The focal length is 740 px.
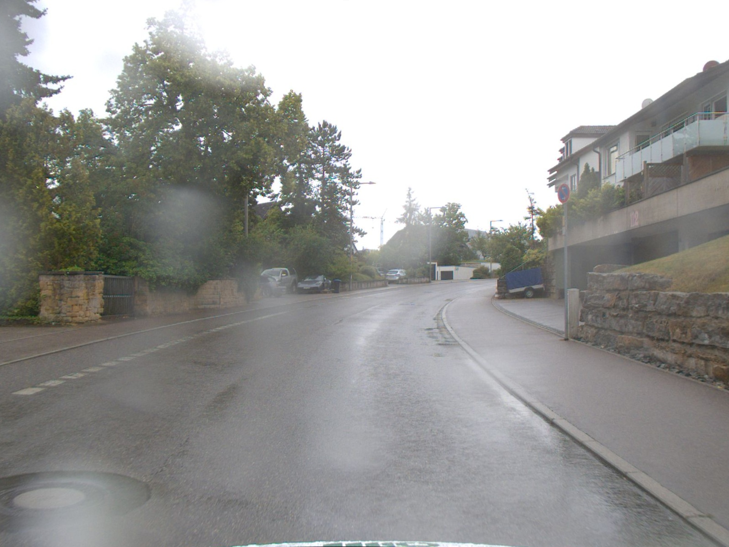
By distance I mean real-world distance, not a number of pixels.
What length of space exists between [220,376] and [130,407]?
2785mm

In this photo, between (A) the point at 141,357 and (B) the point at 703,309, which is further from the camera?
(A) the point at 141,357

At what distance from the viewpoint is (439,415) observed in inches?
319

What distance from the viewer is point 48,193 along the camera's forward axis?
61.4ft

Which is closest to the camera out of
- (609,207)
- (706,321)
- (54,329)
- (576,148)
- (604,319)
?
(706,321)

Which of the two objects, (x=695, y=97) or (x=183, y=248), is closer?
(x=183, y=248)

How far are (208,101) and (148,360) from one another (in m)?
14.7

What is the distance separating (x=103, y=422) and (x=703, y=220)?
23.2 meters

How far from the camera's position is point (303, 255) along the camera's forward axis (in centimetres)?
5780

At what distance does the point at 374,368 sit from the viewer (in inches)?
475

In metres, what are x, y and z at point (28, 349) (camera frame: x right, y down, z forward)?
(-6.10, 1.31, 13.19)

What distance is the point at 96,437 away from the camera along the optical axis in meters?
6.71

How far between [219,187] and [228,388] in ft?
74.4

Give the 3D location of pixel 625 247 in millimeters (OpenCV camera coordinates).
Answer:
(12773, -1201, 36477)

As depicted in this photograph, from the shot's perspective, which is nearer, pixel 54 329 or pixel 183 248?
pixel 54 329

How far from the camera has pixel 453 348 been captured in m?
15.5

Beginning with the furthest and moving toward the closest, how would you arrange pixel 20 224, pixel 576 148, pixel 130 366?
pixel 576 148
pixel 20 224
pixel 130 366

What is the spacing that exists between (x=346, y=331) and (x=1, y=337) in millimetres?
8366

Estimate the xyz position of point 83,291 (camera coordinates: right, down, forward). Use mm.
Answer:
(-7181, 438, 18611)

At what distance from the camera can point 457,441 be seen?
22.2 feet

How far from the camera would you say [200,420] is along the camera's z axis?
754cm

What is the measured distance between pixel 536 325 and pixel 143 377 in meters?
12.4

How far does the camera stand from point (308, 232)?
56.8m
